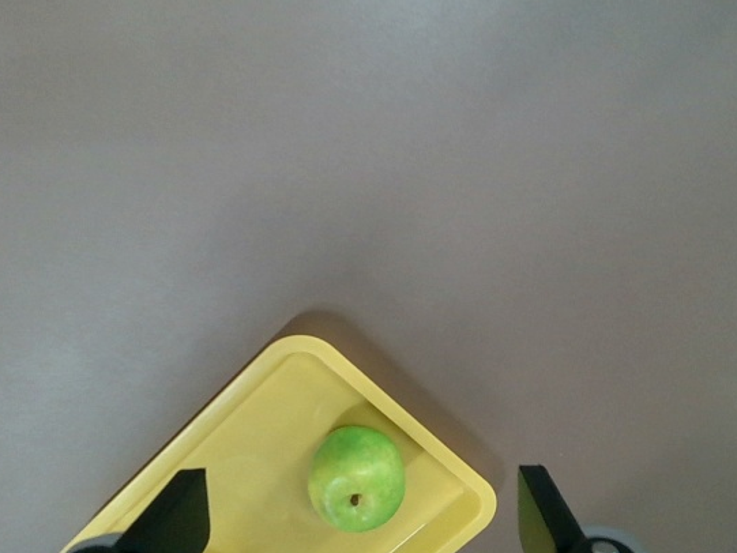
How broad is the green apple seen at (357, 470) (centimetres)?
7.8 centimetres
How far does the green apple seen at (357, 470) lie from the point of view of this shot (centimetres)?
40.9 centimetres
